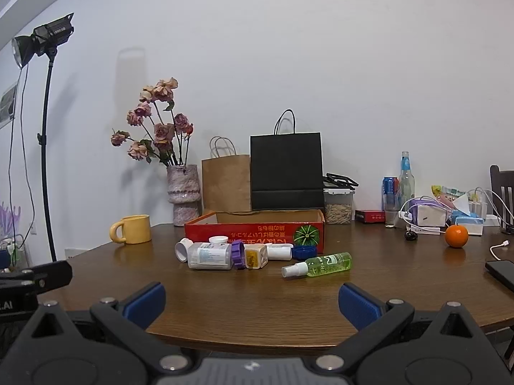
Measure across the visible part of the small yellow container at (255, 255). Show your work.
Real span ≈ 4.4 cm
Opposite edges: (244, 257), (267, 255)
Apparent span = sqrt((267 - 244)^2 + (257 - 255)^2) = 23 px
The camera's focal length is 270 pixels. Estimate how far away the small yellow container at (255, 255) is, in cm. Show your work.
Distance = focal length * real span / apparent span = 270 * 4.4 / 23 = 51.7 cm
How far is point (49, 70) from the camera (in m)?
0.792
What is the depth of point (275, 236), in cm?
59.9
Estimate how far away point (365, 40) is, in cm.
85.3
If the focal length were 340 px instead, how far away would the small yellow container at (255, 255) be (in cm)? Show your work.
Distance = focal length * real span / apparent span = 340 * 4.4 / 23 = 65.0 cm
